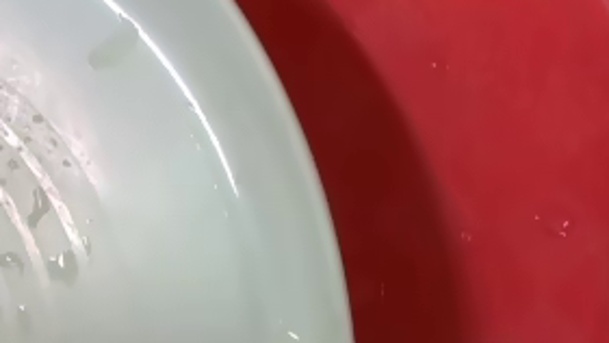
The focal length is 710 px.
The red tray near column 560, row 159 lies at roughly 10.1 cm from the camera.
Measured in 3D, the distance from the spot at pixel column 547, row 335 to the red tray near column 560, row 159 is 2.6 cm.
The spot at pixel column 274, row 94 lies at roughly 9.4 cm from the camera.
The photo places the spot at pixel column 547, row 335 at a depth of 10.1 cm.
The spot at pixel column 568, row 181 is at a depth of 10.1 cm.
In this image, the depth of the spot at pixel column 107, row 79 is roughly 10.6 cm.
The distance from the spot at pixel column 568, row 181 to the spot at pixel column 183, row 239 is 5.7 cm.
